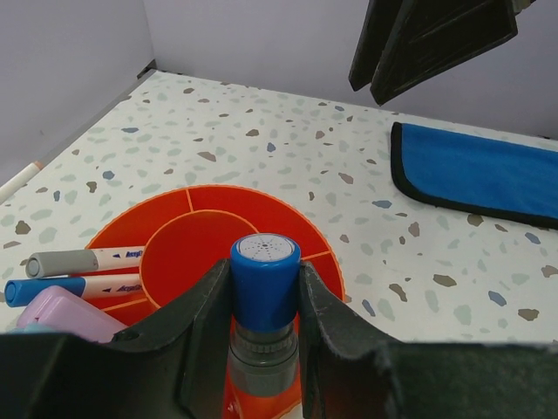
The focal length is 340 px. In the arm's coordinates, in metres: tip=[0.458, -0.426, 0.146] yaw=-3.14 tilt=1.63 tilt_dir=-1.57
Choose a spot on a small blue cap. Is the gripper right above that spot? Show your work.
Small blue cap: at (264, 259)
Going straight down, the gripper lands at: (265, 268)
Error right in the picture ≈ 0.000 m
Error up in the picture ≈ -0.013 m (measured in the arm's xy plane; from this camera angle, the point appears above the landing spot)
Picture right, in the arm's axes = (cos(yaw), sin(yaw)) = (cos(-3.14), sin(-3.14)) = (-1.000, -0.002)
Picture up, in the arm's axes = (-sin(yaw), cos(yaw)) = (0.002, -1.000)
Move = error right * picture right + error up * picture up = 0.000 * (-1.000, -0.002) + (-0.013) * (0.002, -1.000) = (0.000, 0.013) m
Goal = tip + move = (0.458, -0.426) + (0.000, 0.013) = (0.458, -0.413) m
Length of the move = sqrt(0.000^2 + 0.013^2) = 0.013 m
Lined up (within 0.02 m)? 0.013 < 0.02, so yes
